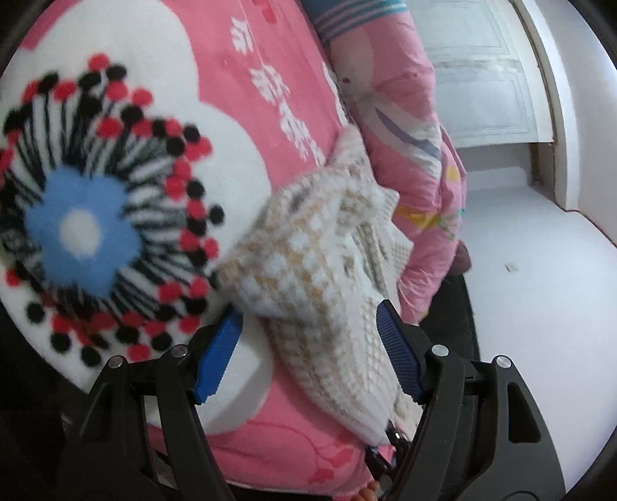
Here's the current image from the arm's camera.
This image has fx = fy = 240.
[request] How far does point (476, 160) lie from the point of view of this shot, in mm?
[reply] 2430
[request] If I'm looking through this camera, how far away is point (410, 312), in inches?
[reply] 32.0
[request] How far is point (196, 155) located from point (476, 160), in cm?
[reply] 342.3
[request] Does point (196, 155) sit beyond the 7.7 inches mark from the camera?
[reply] no
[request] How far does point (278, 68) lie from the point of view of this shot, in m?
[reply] 0.185
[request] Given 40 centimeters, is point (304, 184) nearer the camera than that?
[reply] yes
